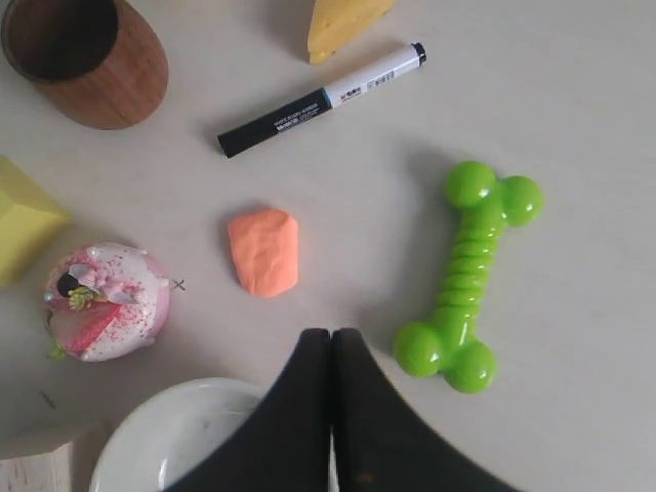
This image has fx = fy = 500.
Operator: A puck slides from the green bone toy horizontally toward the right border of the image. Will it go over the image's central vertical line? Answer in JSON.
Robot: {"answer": "no"}
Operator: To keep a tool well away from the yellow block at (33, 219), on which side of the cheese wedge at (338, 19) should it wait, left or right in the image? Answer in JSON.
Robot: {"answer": "right"}
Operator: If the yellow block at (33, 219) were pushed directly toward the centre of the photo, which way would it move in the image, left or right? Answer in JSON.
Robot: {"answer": "right"}
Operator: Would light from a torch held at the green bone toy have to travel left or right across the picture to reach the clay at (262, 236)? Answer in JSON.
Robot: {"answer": "left"}
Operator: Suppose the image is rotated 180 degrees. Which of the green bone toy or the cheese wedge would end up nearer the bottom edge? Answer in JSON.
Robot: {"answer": "the cheese wedge"}
